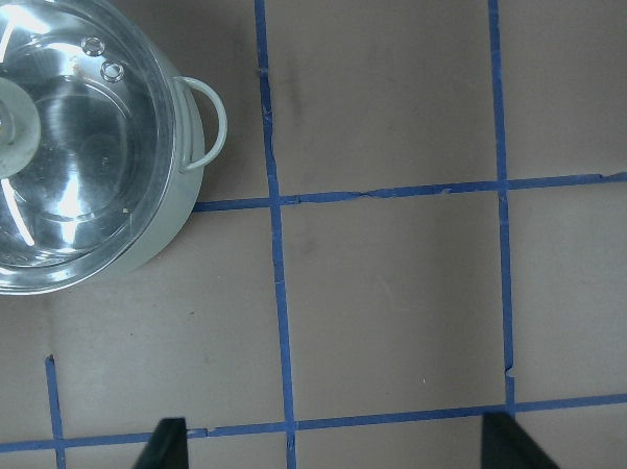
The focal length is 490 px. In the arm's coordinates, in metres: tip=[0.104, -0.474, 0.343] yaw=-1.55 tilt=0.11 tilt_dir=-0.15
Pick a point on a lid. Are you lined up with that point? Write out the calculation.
Lid: at (67, 115)
Spot straight below the gripper: (302, 306)
Error right in the picture ≈ -0.193 m
Error up in the picture ≈ 0.176 m
Picture right, in the arm's axes = (cos(yaw), sin(yaw)) = (cos(-1.55), sin(-1.55)) = (0.021, -1.000)
Picture up, in the arm's axes = (-sin(yaw), cos(yaw)) = (1.000, 0.021)
Move = error right * picture right + error up * picture up = -0.193 * (0.021, -1.000) + 0.176 * (1.000, 0.021) = (0.172, 0.197) m
Goal = tip + move = (0.104, -0.474) + (0.172, 0.197) = (0.276, -0.277) m
Length of the move = sqrt(0.172^2 + 0.197^2) = 0.262 m
Lined up (within 0.02 m)? 0.262 >= 0.02, so no
